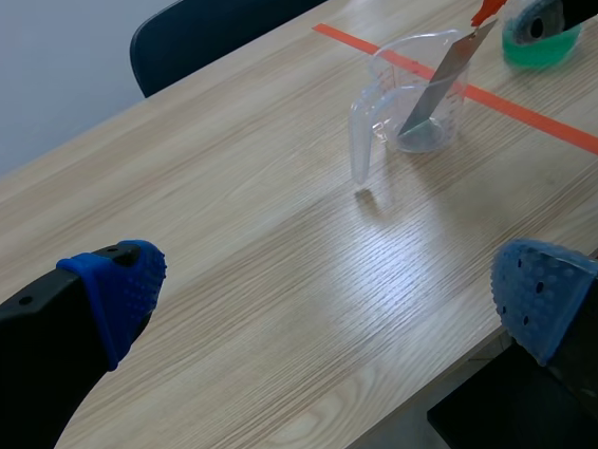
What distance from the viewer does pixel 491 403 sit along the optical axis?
0.471 m

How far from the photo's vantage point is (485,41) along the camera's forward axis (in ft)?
1.732

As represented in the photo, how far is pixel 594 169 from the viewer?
35.7 cm

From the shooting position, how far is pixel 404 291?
324mm

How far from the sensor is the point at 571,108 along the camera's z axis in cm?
41.4

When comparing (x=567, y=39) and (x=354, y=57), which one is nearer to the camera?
(x=567, y=39)

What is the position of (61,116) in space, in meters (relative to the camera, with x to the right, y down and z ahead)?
(-0.478, -0.217, 0.835)

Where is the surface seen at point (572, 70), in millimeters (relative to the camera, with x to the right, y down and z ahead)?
(293, -166, 451)

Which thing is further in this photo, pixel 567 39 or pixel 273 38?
pixel 273 38

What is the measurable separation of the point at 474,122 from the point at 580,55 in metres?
0.154

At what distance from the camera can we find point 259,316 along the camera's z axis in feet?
1.117

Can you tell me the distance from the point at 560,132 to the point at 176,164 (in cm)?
41.7

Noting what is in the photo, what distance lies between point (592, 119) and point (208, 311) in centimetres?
39.9

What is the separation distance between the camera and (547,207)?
34.3 centimetres

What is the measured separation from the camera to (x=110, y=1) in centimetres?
92.4

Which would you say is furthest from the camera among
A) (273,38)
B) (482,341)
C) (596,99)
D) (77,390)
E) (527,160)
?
(273,38)

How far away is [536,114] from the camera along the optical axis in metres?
0.419

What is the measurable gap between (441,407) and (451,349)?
0.821ft

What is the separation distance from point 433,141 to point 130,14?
0.851 metres

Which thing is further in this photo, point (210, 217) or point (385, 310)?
point (210, 217)

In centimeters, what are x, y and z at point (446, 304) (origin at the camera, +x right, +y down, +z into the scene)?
(11.0, 6.0, 30.8)

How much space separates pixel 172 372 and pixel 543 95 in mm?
450

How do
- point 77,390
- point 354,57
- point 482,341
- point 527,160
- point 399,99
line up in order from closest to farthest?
1. point 77,390
2. point 482,341
3. point 399,99
4. point 527,160
5. point 354,57
